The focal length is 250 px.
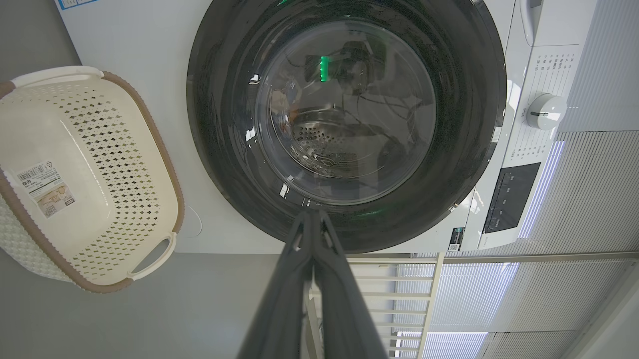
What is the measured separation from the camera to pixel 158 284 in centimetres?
54.8

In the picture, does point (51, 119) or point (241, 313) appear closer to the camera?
point (51, 119)

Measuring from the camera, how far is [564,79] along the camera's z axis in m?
0.32

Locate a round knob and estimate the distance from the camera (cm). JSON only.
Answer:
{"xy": [546, 110], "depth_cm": 33.8}

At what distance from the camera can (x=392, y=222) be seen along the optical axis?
0.41 metres

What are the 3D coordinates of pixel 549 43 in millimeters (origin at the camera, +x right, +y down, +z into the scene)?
(310, -174, 303)

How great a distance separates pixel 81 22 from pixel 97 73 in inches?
5.45

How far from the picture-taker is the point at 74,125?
378mm

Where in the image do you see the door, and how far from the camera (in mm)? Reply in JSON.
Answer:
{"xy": [225, 164], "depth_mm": 394}

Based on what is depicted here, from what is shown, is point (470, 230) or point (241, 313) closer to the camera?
point (470, 230)

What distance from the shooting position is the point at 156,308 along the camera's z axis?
53.6 cm

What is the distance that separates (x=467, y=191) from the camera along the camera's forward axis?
0.37 meters

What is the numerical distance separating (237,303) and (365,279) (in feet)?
3.53

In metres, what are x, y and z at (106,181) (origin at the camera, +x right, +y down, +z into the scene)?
(-0.378, 0.013, 0.429)

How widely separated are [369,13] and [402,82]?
103 millimetres

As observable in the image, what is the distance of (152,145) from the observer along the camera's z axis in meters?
0.41

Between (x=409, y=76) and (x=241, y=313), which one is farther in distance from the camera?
(x=241, y=313)

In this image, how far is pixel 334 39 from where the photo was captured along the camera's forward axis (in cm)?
34.6

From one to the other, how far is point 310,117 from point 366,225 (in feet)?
0.68
